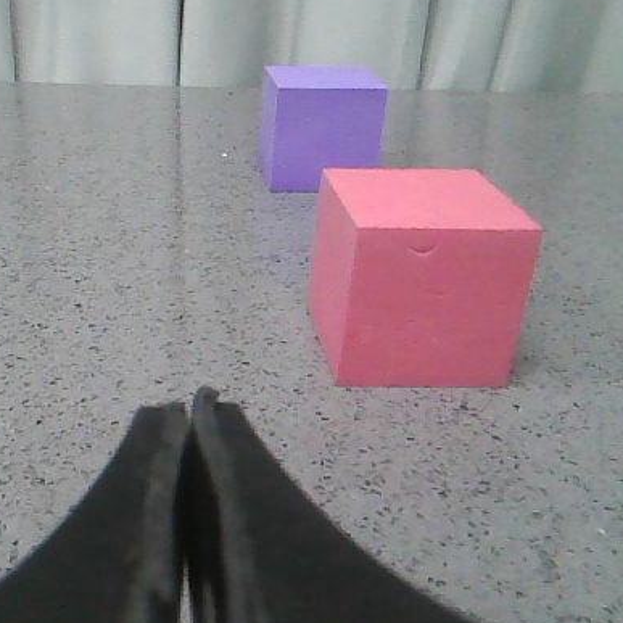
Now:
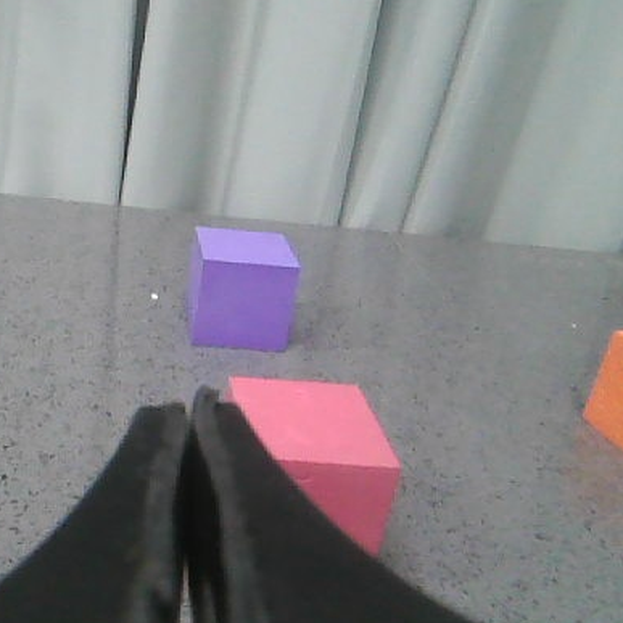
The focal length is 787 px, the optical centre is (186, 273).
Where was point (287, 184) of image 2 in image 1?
[359, 46]
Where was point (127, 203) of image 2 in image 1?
[187, 82]
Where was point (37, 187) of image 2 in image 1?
[91, 74]
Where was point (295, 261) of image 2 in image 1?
[381, 84]
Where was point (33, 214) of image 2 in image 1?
[88, 99]
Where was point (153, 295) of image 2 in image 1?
[223, 154]
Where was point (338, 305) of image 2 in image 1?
[429, 152]
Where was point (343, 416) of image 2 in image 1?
[464, 193]
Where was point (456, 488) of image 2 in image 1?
[594, 297]
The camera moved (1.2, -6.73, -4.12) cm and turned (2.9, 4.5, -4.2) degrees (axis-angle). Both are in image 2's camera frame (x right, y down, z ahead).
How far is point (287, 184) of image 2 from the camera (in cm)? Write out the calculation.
Match in image 1: (359, 46)
Lens distortion: small
Without the rotation = (359, 46) rotated by (-2.9, -4.5, 4.2) degrees = (308, 102)
Disparity in y = 102 - 184 = -82 px
Pixels from centre = 102 - 273 = -171 px
Depth = (focal length * move down - pixels from centre * move ahead) / disparity = (787 * (-6.73) - (-171) * (-4.12)) / (-82) = (-5296.51 - 704.52) / (-82) = -6001.03 / (-82) = 73.2 cm
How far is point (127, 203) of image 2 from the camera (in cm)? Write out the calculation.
Match in image 1: (187, 82)
Lens distortion: small
Without the rotation = (187, 82) rotated by (-2.9, -4.5, 4.2) degrees = (138, 122)
Disparity in y = 122 - 203 = -81 px
Pixels from centre = 122 - 273 = -151 px
Depth = (focal length * move down - pixels from centre * move ahead) / disparity = (787 * (-6.73) - (-151) * (-4.12)) / (-81) = (-5296.51 - 622.12) / (-81) = -5918.63 / (-81) = 73.1 cm
